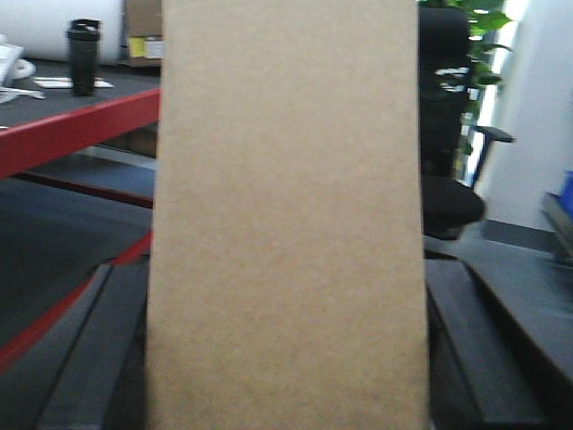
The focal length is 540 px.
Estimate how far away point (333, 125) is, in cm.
9.3
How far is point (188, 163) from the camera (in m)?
0.09
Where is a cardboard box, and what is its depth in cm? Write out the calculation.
Position in the image: (285, 126)
Edges: (158, 169), (418, 169)
Span in pixels = 418 − 158 = 260 px
Real span ≈ 4.5 cm
Distance = focal length × real span ÷ span in pixels = 540 × 4.5 ÷ 260 = 9.3 cm
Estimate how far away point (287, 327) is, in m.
0.09
